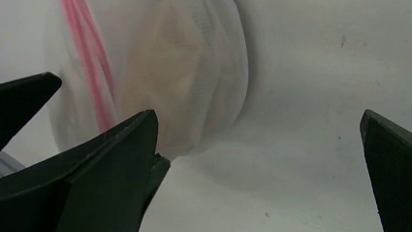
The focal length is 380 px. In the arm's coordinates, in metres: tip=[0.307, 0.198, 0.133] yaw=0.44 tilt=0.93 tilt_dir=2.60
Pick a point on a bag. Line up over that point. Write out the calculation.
Bag: at (146, 65)
Going straight down, the gripper lands at: (370, 66)
Error right in the picture ≈ -0.103 m
Error up in the picture ≈ 0.003 m
Picture right, in the arm's axes = (cos(yaw), sin(yaw)) = (cos(0.44), sin(0.44)) = (0.905, 0.426)
Picture up, in the arm's axes = (-sin(yaw), cos(yaw)) = (-0.426, 0.905)
Move = error right × picture right + error up × picture up = -0.103 × (0.905, 0.426) + 0.003 × (-0.426, 0.905) = (-0.094, -0.041) m
Goal = tip + move = (0.307, 0.198) + (-0.094, -0.041) = (0.213, 0.157) m
Distance to move = √((-0.094)² + (-0.041)²) = 0.103 m
Lined up to begin with (within 0.02 m)? 0.103 ≥ 0.02, so no
